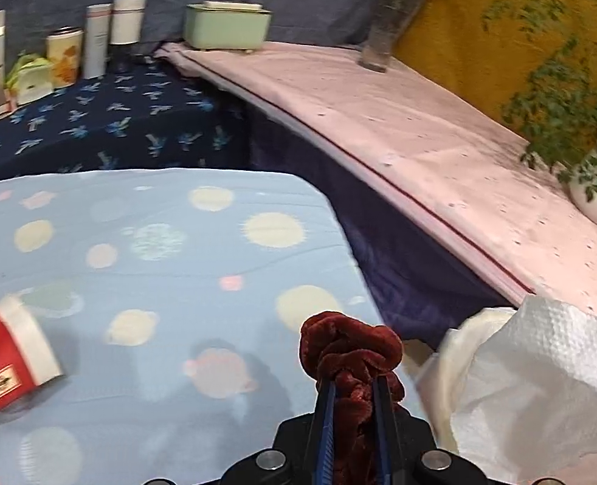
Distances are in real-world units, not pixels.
distance between the spot at column 517, row 337 and the spot at column 442, row 292: 47.4 cm
distance between the spot at column 47, row 165 and the spot at column 350, row 36: 102.9 cm
distance between the spot at column 419, row 10 and the spot at column 167, row 179: 101.3 cm
lens-to-spot at column 442, row 292 distance: 62.1 cm
camera range to the spot at column 517, row 337: 16.9 cm
estimated depth of the spot at column 419, row 10: 98.0 cm
